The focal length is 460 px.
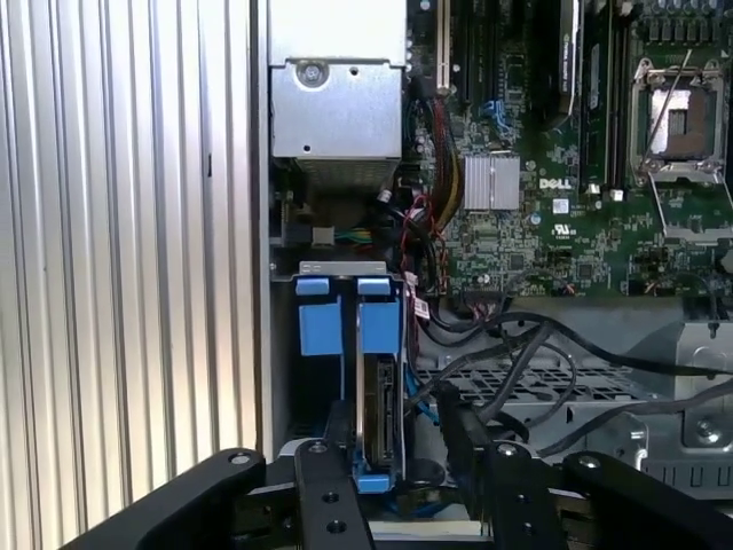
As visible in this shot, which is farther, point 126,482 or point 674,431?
point 126,482

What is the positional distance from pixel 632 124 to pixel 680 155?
4.7cm

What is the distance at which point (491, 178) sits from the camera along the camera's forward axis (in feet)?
1.170

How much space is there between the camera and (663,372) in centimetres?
30.3

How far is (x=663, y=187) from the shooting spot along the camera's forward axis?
0.370 m

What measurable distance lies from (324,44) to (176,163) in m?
0.216

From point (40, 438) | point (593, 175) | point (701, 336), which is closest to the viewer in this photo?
point (701, 336)

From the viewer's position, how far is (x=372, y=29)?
0.701 ft

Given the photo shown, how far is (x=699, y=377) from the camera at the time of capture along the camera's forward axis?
0.963 feet

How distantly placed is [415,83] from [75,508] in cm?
43.9

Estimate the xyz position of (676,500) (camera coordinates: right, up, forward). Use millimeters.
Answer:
(58, -41, 84)

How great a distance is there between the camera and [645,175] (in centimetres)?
36.5

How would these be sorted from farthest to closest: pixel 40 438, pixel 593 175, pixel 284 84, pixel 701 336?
pixel 40 438 → pixel 593 175 → pixel 701 336 → pixel 284 84

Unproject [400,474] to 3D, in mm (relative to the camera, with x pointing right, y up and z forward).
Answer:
(19, -104, 242)

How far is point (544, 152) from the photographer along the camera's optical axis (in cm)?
36.3

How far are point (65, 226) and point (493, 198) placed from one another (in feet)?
1.147

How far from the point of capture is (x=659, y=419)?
300 mm

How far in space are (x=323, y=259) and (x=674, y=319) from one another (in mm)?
314

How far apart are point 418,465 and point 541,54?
0.976 feet

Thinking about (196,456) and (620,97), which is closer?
(620,97)

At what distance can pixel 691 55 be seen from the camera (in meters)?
0.359

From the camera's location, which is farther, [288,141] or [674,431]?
[674,431]

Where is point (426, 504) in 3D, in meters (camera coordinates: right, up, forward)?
(0.029, -0.107, 0.215)
